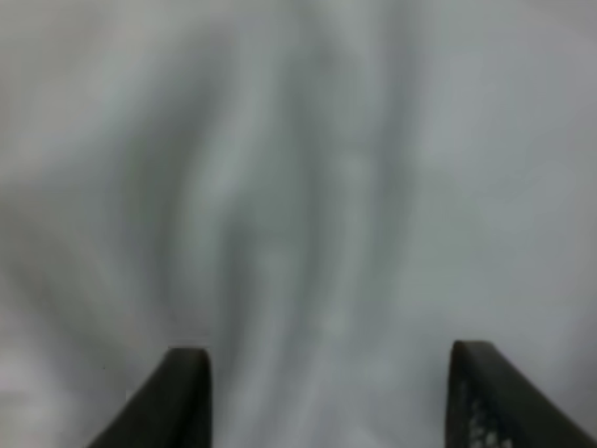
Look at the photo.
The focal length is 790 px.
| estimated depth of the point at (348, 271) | 26 centimeters. |
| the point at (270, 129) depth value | 25 centimeters. |
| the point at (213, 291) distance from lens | 26 centimeters. |
